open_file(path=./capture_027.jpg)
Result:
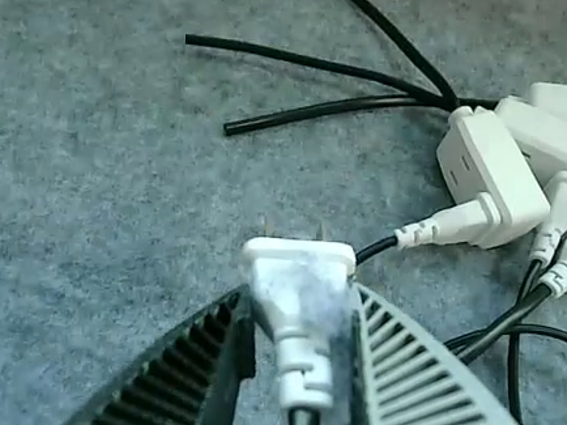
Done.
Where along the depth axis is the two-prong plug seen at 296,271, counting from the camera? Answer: That's 11.9 cm.
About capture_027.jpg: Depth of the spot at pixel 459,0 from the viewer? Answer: It's roughly 31.7 cm from the lens.
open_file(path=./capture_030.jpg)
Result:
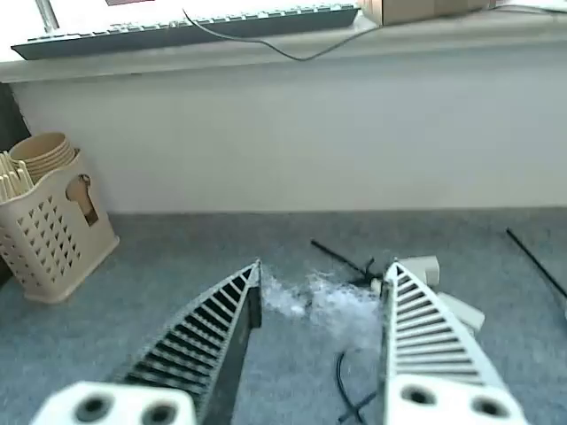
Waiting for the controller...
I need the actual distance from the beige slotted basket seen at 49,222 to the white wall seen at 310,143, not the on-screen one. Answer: Roughly 36.8 cm.
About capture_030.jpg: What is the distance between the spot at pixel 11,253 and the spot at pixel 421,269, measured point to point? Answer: 50.5 cm
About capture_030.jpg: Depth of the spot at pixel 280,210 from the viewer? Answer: About 65.7 cm.
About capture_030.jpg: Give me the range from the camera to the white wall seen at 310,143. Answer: It's about 58.2 cm away.
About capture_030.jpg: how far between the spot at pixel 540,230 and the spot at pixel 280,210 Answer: approx 37.5 cm
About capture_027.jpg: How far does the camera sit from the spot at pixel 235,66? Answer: The camera is 26.3 cm from the spot at pixel 235,66.
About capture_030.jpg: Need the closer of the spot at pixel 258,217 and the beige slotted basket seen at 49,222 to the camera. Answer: Looks like the beige slotted basket seen at 49,222.
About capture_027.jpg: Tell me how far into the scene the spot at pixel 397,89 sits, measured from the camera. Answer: Estimated at 26.9 cm.
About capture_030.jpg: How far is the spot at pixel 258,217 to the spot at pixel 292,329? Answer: Looks like 23.4 cm.
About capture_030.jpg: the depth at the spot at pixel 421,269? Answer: Approximately 47.1 cm.
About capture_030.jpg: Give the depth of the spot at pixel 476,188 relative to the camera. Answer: Maybe 57.9 cm.
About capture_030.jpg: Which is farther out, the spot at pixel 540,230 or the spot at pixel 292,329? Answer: It would be the spot at pixel 540,230.
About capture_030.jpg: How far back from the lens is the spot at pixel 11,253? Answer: Roughly 50.4 cm from the viewpoint.
